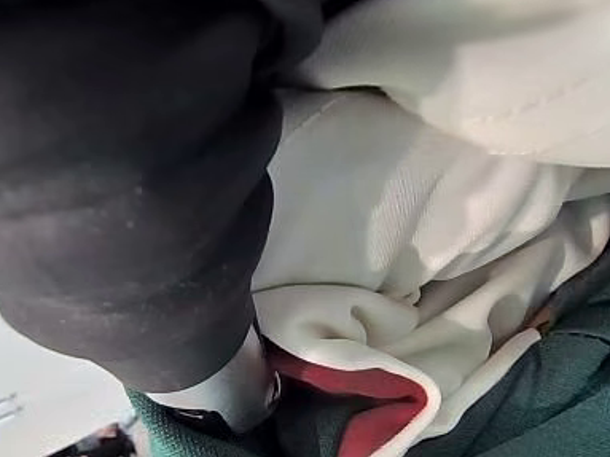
the spot at pixel x=515, y=206 distance from lens = 0.095 m.
dist the spot at pixel x=524, y=293 to the spot at pixel x=508, y=333 = 0.010 m.
the spot at pixel x=424, y=408 vs the spot at pixel x=508, y=333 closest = The spot at pixel x=424, y=408.
closer one (the spot at pixel x=344, y=153, the spot at pixel x=524, y=293) = The spot at pixel x=344, y=153.
measured depth of the spot at pixel x=609, y=42 = 0.070 m.
camera range to the spot at pixel x=348, y=290 = 0.092 m.
